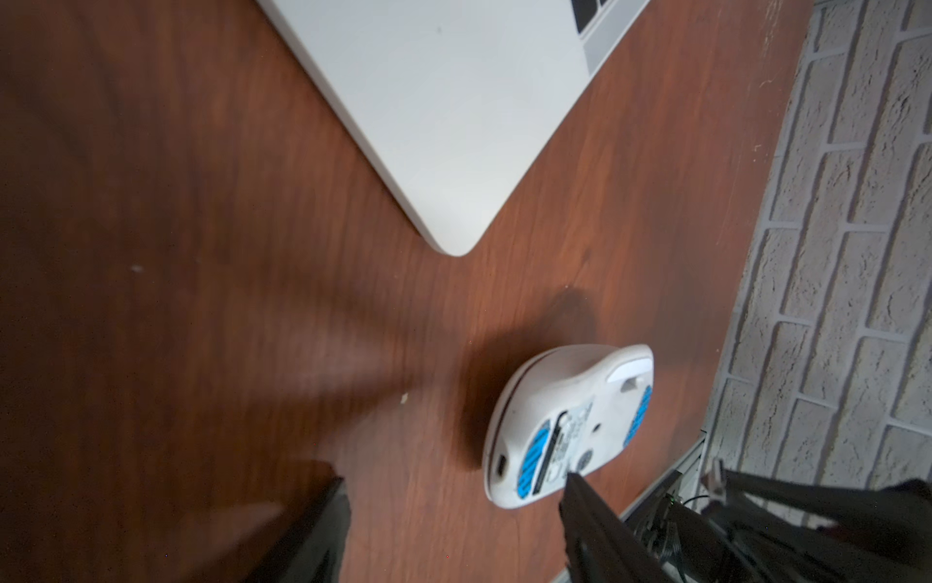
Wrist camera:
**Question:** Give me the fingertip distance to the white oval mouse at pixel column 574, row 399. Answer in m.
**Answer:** 0.057 m.

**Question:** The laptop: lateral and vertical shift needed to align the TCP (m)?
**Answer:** Left 0.002 m and up 0.096 m.

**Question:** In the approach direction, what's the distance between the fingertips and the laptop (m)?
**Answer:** 0.043 m.

